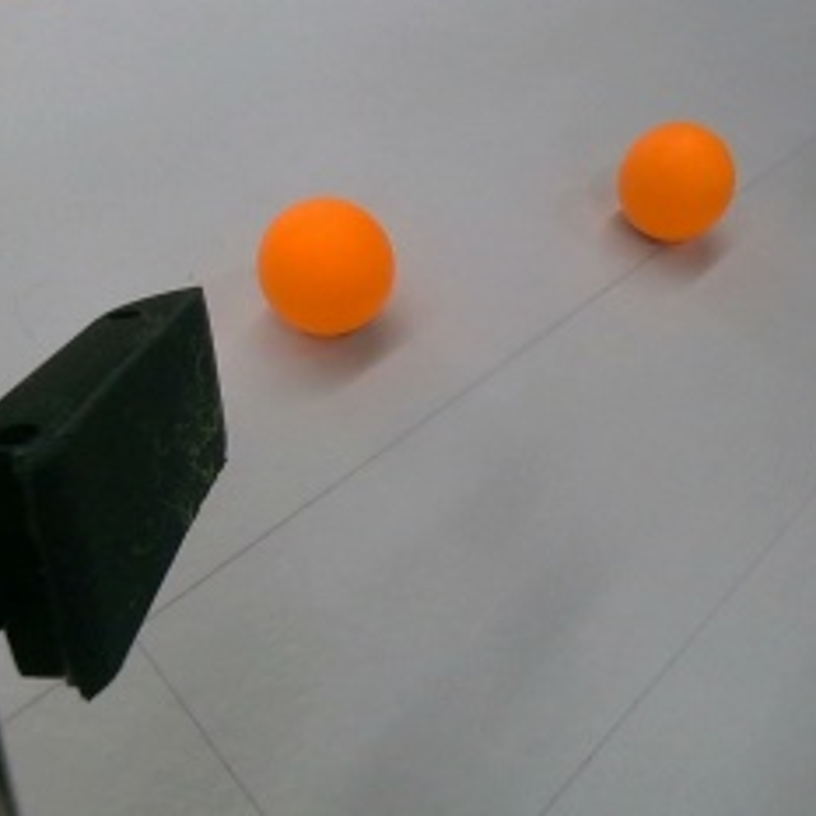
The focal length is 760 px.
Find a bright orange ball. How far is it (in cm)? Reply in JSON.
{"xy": [327, 264], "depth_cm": 20.9}
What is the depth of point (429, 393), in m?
0.226
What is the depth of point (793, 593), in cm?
19.8
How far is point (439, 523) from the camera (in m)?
0.201
